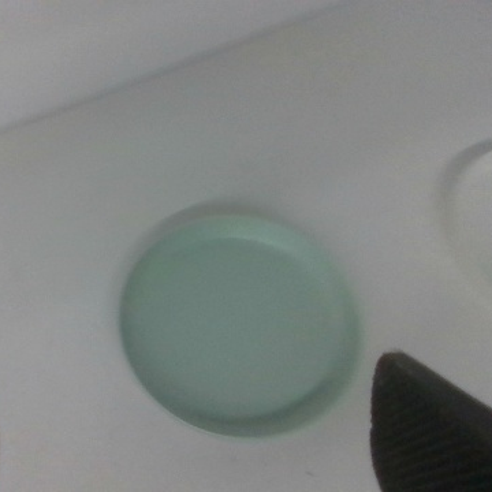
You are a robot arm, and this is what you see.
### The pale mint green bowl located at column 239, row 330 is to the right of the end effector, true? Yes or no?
yes

